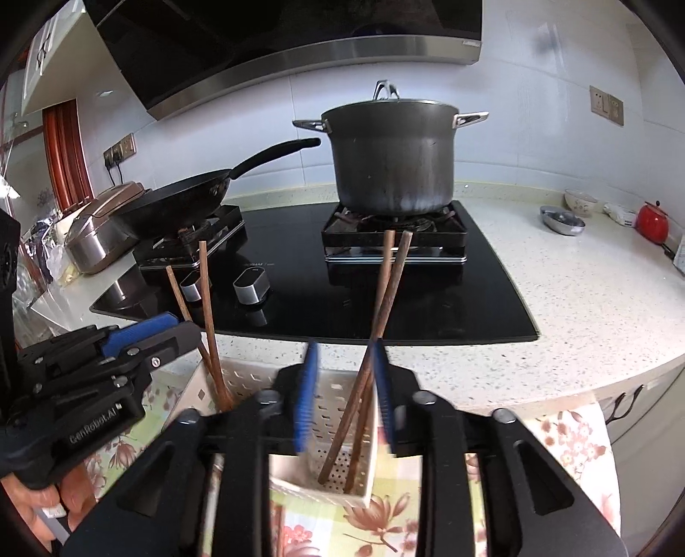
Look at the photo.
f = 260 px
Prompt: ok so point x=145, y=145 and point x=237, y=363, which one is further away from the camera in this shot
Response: point x=145, y=145

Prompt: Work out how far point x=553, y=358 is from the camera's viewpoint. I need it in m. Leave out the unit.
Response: 0.201

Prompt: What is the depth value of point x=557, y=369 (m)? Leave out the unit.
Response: 0.189

